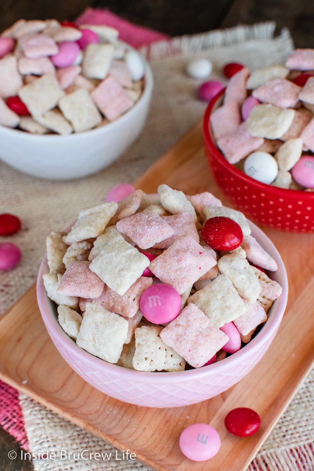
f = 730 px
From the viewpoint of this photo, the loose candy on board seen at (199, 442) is 24.0 cm away.
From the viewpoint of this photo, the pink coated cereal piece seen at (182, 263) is 23.2 cm away.
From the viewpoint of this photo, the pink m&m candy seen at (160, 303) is 22.6 cm away.
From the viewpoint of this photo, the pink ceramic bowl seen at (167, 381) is 22.4 cm away.
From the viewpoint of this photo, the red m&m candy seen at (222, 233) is 23.9 cm away.
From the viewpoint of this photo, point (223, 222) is 24.1 cm away.
